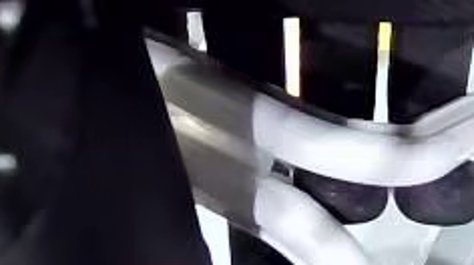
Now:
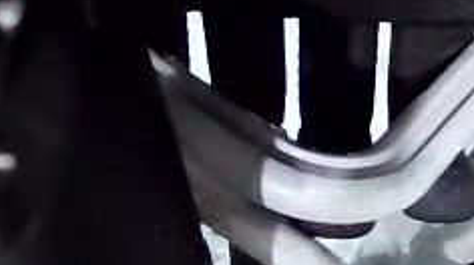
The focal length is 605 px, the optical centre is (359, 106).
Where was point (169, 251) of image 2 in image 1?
on the gripper
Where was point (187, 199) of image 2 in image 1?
on the gripper
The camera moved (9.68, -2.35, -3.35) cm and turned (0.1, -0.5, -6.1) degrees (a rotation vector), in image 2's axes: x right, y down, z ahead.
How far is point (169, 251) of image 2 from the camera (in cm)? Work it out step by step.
In image 1: it moves with the camera, so can't triangulate
Depth ≈ 6.0 cm
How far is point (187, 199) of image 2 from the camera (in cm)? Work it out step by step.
In image 1: it moves with the camera, so can't triangulate
Depth ≈ 6.7 cm
